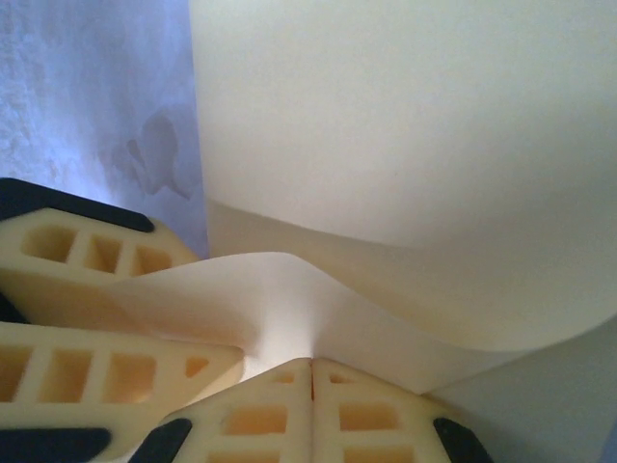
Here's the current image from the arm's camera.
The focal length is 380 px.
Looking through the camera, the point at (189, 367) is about 8.9 centimeters away.
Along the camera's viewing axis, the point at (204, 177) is 11.1 centimeters out.
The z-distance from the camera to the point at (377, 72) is 6.4 centimeters.
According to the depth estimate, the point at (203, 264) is 9.5 centimeters from the camera.
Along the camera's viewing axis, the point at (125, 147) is 14.7 centimeters out.
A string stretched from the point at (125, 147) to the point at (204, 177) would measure 5.7 centimeters.
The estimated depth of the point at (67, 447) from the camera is 6.8 centimeters.
